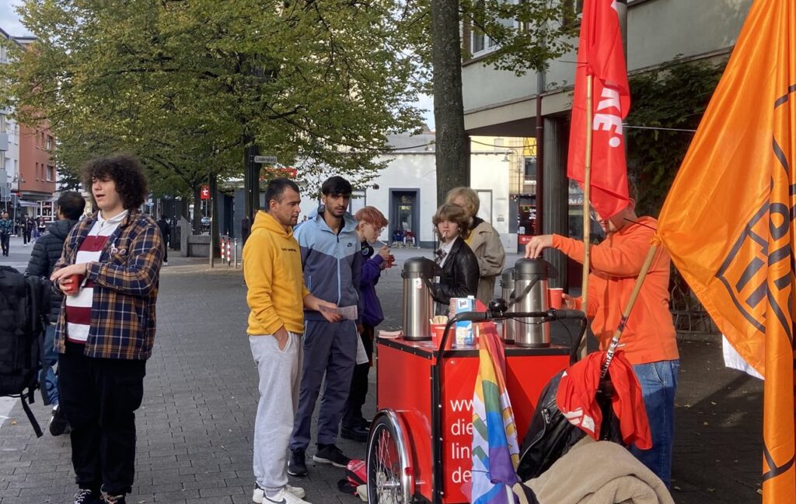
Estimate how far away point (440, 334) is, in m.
4.395
